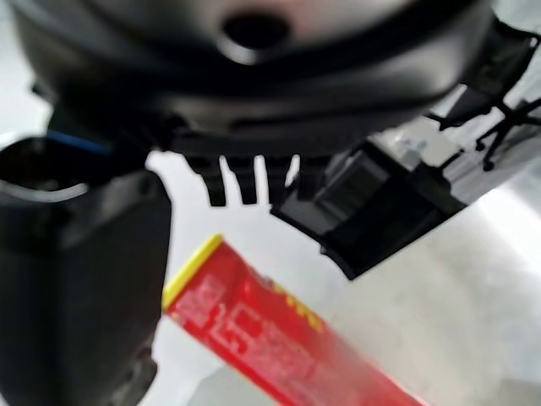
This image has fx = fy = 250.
How far back from the lens is the spot at pixel (309, 380)? (in m)
=> about 0.137m
What depth does the camera see the spot at pixel (24, 162) at? (in m)
=> about 0.050m
how far the spot at pixel (120, 272) from the spot at pixel (309, 380)
(in m)
=> about 0.121m
how far the spot at pixel (24, 162) from the spot at pixel (330, 375)
(in m)
=> about 0.156m
